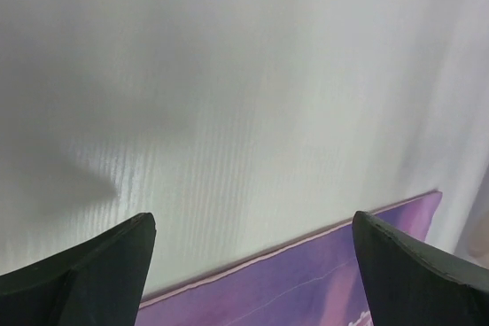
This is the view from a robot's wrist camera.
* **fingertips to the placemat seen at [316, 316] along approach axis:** 3.0 centimetres
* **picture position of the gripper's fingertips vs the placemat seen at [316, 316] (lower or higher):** Higher
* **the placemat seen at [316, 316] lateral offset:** Right by 6.4 centimetres
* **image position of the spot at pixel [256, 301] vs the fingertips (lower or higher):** Lower
